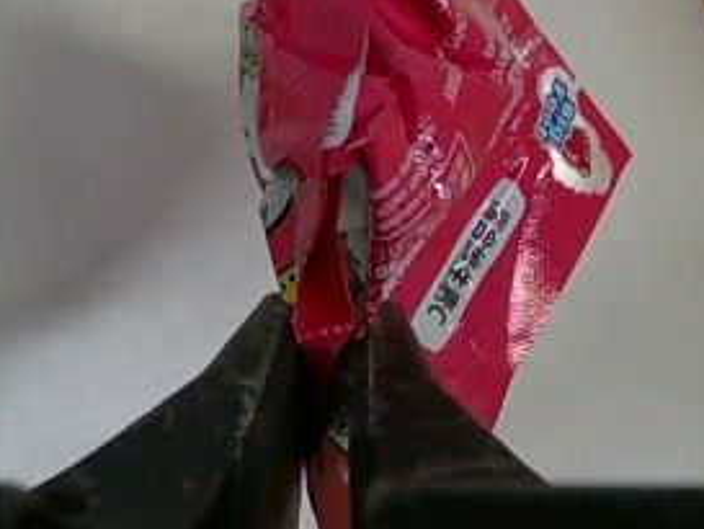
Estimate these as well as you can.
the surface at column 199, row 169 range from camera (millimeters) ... 206
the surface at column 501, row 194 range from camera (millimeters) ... 160
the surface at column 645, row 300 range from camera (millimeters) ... 284
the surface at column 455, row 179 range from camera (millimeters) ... 138
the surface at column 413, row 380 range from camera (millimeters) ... 109
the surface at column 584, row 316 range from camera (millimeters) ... 271
